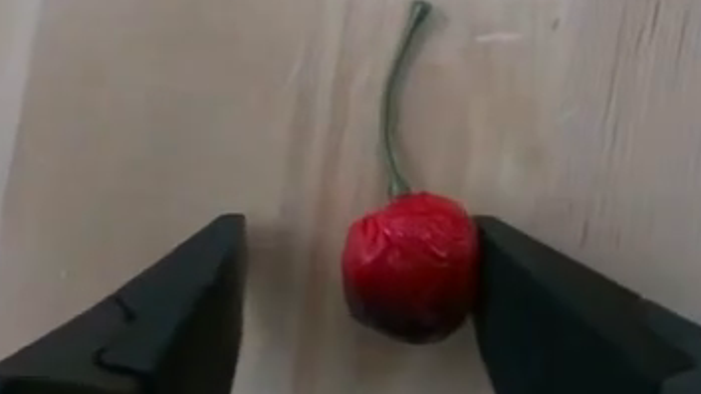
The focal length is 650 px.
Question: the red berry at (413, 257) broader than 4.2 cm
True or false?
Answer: False

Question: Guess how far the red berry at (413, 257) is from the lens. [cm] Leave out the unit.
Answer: 9.1

